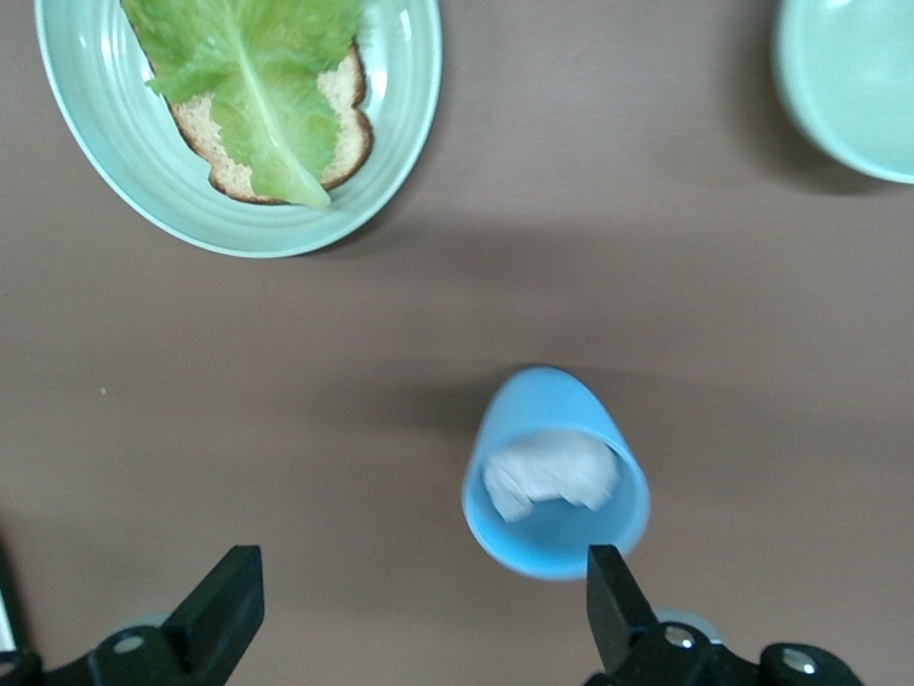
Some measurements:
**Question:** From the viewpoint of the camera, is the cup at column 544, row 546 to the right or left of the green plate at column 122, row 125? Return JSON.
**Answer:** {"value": "right"}

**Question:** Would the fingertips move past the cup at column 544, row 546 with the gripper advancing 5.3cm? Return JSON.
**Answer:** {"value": false}

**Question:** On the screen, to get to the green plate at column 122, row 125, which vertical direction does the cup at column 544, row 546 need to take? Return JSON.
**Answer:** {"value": "up"}

